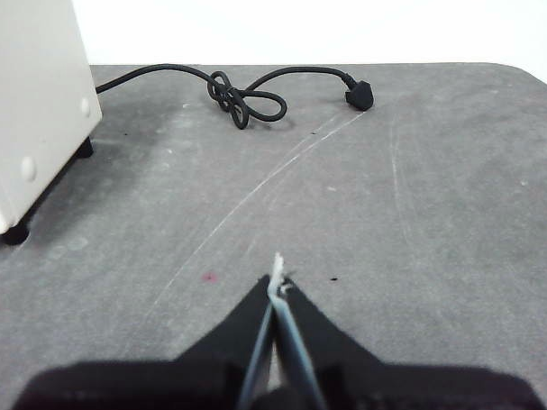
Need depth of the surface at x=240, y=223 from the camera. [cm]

approx. 33.8 cm

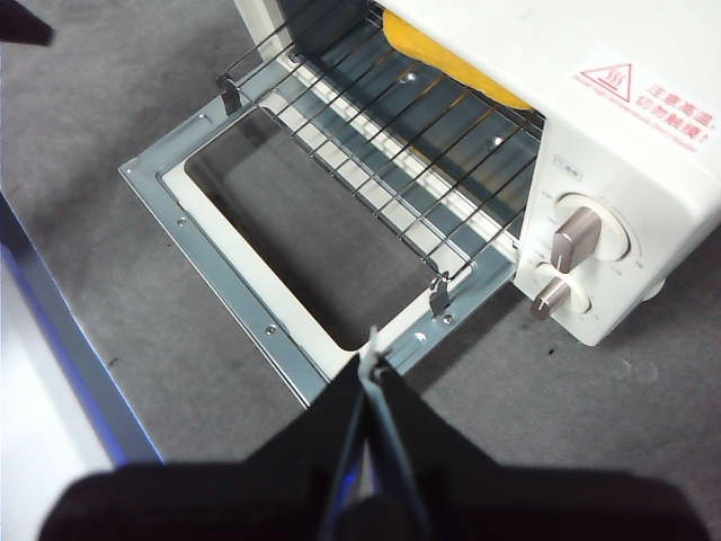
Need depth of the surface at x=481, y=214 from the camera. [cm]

approx. 37.3 cm

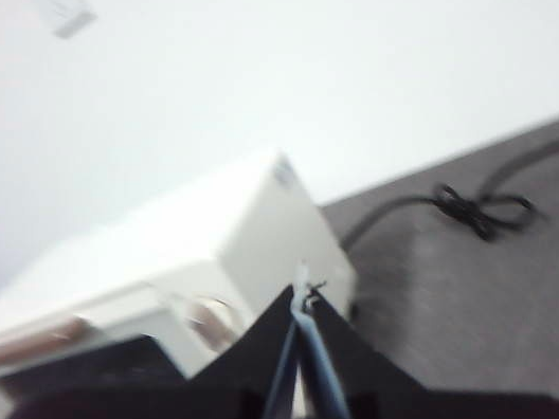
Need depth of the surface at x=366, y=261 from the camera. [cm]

approx. 62.2 cm

